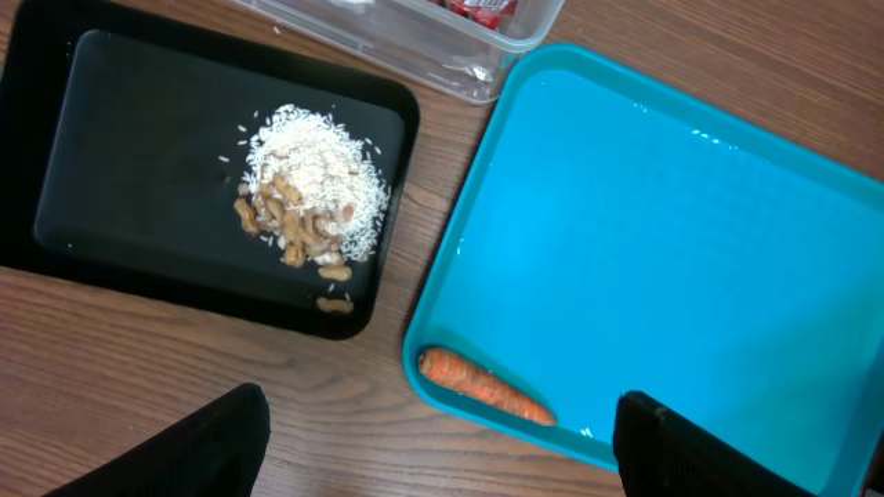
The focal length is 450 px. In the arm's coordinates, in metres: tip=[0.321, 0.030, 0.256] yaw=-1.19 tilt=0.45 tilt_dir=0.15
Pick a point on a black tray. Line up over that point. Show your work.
Black tray: at (133, 89)
Spot straight below the gripper: (406, 286)
Offset right in the image ≈ -0.205 m
Offset up in the image ≈ 0.149 m
Image right, in the arm's axes = (cos(yaw), sin(yaw)) = (cos(-1.19), sin(-1.19)) = (0.372, -0.928)
Image up, in the arm's axes = (-sin(yaw), cos(yaw)) = (0.928, 0.372)
Move = offset right × image right + offset up × image up = -0.205 × (0.372, -0.928) + 0.149 × (0.928, 0.372) = (0.062, 0.246) m
New position = tip + move = (0.321, 0.030) + (0.062, 0.246) = (0.383, 0.276) m
Length of the move = √(0.062² + 0.246²) = 0.254 m
Lined up already (within 0.02 m)? 0.254 ≥ 0.02, so no
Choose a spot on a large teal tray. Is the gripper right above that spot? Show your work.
Large teal tray: at (658, 267)
Spot straight below the gripper: (406, 286)
Offset right in the image ≈ 0.210 m
Offset up in the image ≈ 0.016 m
Image right, in the arm's axes = (cos(yaw), sin(yaw)) = (cos(-1.19), sin(-1.19)) = (0.372, -0.928)
Image up, in the arm's axes = (-sin(yaw), cos(yaw)) = (0.928, 0.372)
Move = offset right × image right + offset up × image up = 0.210 × (0.372, -0.928) + 0.016 × (0.928, 0.372) = (0.093, -0.189) m
New position = tip + move = (0.321, 0.030) + (0.093, -0.189) = (0.414, -0.159) m
Length of the move = √(0.093² + (-0.189)²) = 0.211 m
Lined up (within 0.02 m)? 0.211 ≥ 0.02, so no
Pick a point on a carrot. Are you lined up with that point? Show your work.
Carrot: at (446, 367)
Spot straight below the gripper: (406, 286)
Offset right in the image ≈ 0.030 m
Offset up in the image ≈ -0.058 m
Image right, in the arm's axes = (cos(yaw), sin(yaw)) = (cos(-1.19), sin(-1.19)) = (0.372, -0.928)
Image up, in the arm's axes = (-sin(yaw), cos(yaw)) = (0.928, 0.372)
Move = offset right × image right + offset up × image up = 0.030 × (0.372, -0.928) + (-0.058) × (0.928, 0.372) = (-0.043, -0.049) m
New position = tip + move = (0.321, 0.030) + (-0.043, -0.049) = (0.278, -0.019) m
Length of the move = √((-0.043)² + (-0.049)²) = 0.065 m
Lined up (within 0.02 m)? 0.065 ≥ 0.02, so no
